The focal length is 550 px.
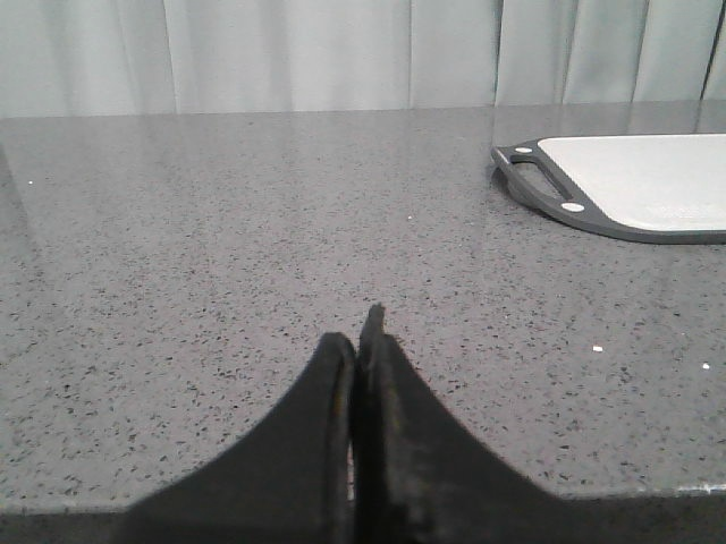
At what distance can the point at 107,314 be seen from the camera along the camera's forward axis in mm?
296

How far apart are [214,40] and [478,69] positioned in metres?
0.346

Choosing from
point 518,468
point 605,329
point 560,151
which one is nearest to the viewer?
point 518,468

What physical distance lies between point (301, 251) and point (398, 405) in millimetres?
278

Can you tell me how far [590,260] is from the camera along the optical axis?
13.34 inches

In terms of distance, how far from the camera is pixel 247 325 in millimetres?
282

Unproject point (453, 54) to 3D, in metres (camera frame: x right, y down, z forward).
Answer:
(0.118, -0.253, 0.737)

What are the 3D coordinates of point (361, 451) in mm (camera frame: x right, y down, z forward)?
(-1, 38, 104)

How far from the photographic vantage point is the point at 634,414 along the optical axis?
0.716 feet

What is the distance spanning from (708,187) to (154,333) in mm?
411

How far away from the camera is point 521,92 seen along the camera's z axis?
75.8cm

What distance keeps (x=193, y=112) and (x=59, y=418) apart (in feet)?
1.983

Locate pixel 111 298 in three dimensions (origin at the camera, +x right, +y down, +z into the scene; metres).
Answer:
(-0.141, 0.029, 0.312)

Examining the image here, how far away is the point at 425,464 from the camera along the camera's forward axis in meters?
0.070

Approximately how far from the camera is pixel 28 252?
369mm

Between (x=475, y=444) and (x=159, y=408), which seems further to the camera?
(x=159, y=408)

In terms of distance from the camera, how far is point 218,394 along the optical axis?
0.771 ft

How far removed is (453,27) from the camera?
722 millimetres

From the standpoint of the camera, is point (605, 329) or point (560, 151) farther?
point (560, 151)

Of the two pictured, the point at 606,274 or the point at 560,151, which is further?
the point at 560,151

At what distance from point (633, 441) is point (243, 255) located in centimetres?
24.2

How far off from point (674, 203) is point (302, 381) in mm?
391

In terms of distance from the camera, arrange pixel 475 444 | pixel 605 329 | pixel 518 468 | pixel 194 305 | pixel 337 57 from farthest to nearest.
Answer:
1. pixel 337 57
2. pixel 194 305
3. pixel 605 329
4. pixel 518 468
5. pixel 475 444
